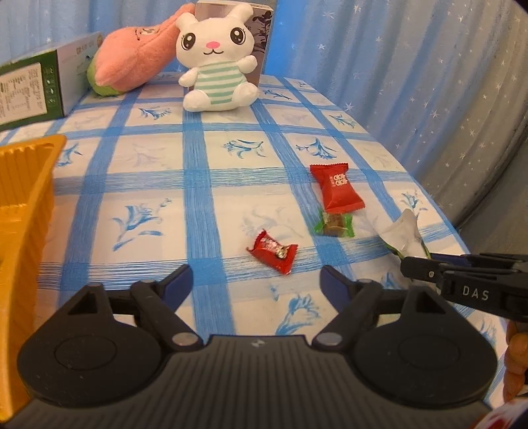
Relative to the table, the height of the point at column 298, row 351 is 11.6 centimetres.
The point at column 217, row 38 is 12.2 centimetres above the table.
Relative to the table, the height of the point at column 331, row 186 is 1.8 centimetres.
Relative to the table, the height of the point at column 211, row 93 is 3.6 centimetres.
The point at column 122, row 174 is 0.0 centimetres above the table.
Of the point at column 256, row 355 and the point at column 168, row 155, the point at column 168, row 155 is lower.
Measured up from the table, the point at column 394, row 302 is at 10.6 centimetres.
